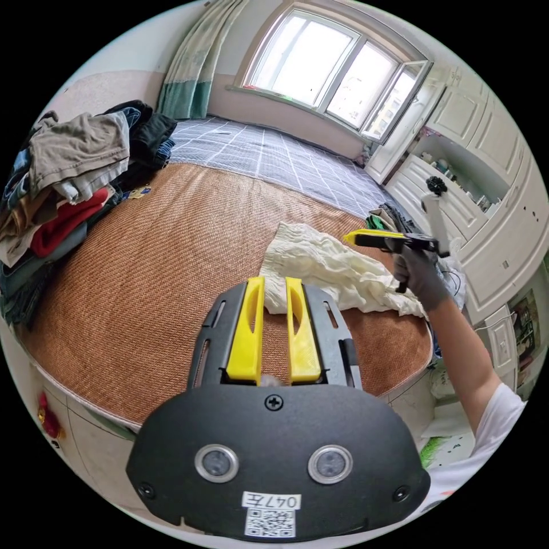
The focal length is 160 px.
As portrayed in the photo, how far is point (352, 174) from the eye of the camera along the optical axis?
269.3 centimetres

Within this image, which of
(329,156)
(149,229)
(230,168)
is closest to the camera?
(149,229)

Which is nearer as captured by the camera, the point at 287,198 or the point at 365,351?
the point at 365,351

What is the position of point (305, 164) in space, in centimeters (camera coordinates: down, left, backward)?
(-159.6, -38.8, -190.0)

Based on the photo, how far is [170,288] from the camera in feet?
1.518

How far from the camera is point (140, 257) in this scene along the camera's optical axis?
46.7 cm

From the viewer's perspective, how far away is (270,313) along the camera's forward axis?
0.560 metres

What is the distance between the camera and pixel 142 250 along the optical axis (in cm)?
48.3

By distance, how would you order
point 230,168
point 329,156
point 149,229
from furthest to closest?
point 329,156 > point 230,168 > point 149,229

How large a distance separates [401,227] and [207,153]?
194.4 centimetres

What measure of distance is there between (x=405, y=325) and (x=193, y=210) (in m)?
1.421

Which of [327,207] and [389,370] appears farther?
[327,207]

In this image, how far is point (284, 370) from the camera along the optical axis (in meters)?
0.453

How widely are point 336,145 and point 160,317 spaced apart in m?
4.901

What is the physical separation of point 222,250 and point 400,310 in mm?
1051

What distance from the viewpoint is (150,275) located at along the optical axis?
1.502 feet

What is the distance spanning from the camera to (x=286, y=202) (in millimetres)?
1067

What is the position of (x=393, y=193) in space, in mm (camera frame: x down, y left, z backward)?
(-1841, -2474, -2632)

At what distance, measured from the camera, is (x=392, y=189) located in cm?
264.4

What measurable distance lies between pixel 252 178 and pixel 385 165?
353.4cm

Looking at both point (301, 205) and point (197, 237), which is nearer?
point (197, 237)

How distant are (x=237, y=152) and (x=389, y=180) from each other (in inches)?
130.78

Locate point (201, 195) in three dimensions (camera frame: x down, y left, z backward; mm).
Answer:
(-475, 430, -783)
